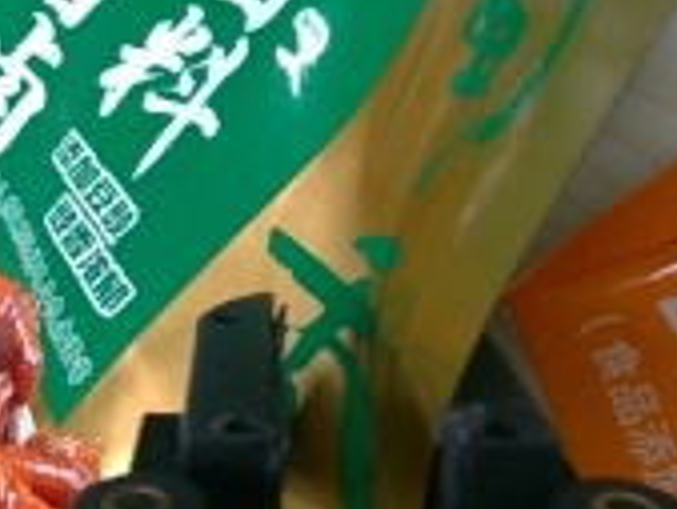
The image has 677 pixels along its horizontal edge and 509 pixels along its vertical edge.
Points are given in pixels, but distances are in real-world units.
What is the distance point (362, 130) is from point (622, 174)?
0.183 feet

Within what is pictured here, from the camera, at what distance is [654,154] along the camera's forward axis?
13.6 cm

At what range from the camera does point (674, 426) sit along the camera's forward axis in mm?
105

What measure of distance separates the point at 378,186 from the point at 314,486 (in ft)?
0.105

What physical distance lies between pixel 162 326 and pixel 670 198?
0.066m

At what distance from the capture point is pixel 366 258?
0.092 m

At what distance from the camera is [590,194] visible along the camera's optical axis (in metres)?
0.138

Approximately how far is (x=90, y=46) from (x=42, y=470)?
69mm

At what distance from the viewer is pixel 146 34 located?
13.1cm

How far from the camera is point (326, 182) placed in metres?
0.102

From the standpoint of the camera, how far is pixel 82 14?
0.146 m

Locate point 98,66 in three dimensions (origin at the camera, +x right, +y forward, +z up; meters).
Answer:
(-0.038, 0.137, 0.030)

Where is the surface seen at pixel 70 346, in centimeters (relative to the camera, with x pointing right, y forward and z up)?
(-4.3, 13.5, -1.5)

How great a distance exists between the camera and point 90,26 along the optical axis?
0.143 m

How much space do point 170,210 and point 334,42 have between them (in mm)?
41

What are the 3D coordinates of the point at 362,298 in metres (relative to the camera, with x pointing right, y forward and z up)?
(0.002, 0.092, -0.005)

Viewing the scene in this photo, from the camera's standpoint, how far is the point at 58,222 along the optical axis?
14.1 centimetres

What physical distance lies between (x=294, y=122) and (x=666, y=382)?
5.4 cm
